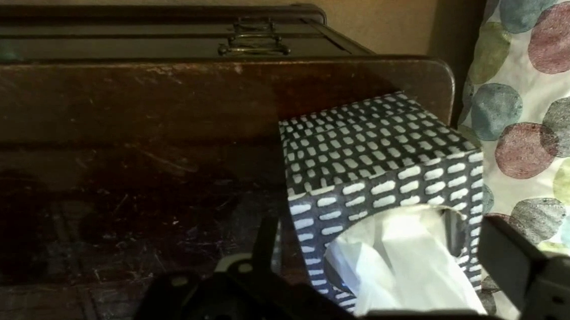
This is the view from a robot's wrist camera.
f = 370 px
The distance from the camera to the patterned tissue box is 21.6 cm.
